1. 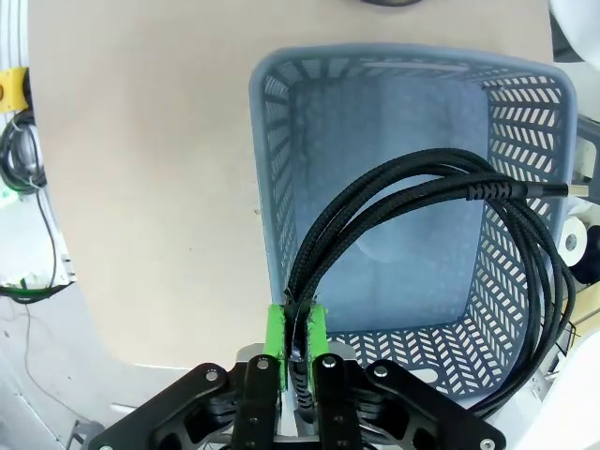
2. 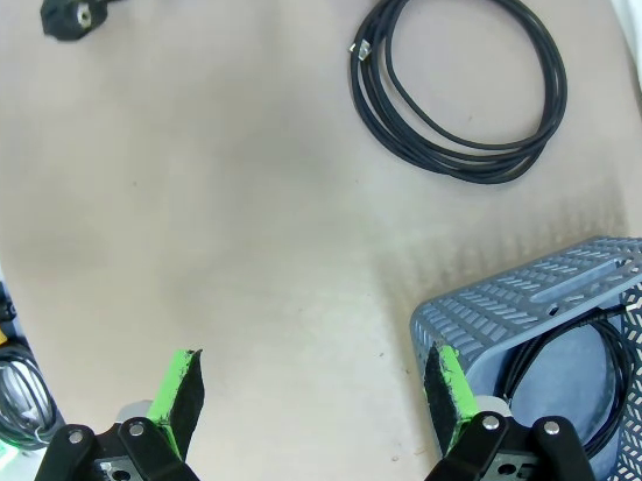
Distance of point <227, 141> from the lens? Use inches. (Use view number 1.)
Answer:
About 12.4 inches.
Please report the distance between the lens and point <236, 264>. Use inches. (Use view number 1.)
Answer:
About 14.5 inches.
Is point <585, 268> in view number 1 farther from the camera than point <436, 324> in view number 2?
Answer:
Yes.
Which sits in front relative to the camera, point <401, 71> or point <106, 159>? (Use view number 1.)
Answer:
Point <401, 71>.
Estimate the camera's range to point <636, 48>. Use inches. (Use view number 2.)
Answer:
About 11.4 inches.
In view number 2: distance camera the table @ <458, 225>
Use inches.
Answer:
About 11.9 inches.
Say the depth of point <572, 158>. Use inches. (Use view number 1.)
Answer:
About 7.4 inches.
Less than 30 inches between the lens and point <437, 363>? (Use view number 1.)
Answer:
Yes.
